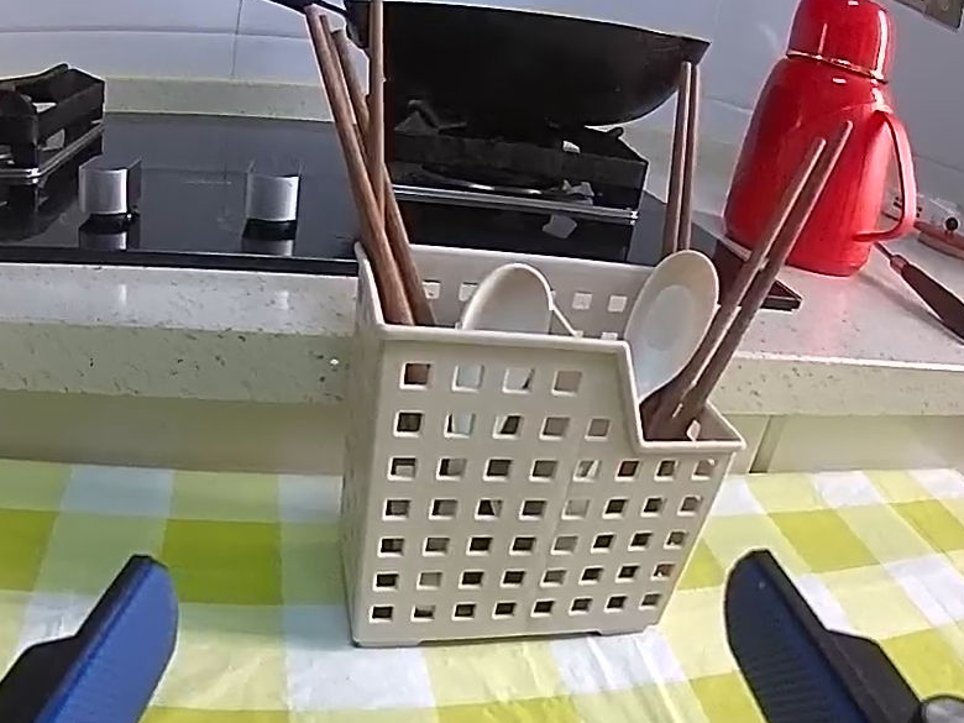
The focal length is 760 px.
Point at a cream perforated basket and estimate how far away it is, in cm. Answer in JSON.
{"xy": [506, 494], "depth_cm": 27.2}
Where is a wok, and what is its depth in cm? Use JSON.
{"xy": [478, 64], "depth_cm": 50.4}
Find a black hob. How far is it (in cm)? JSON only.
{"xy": [190, 160], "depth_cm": 57.5}
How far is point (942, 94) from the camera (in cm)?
100.3
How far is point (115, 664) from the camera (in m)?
0.085
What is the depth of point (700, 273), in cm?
30.1
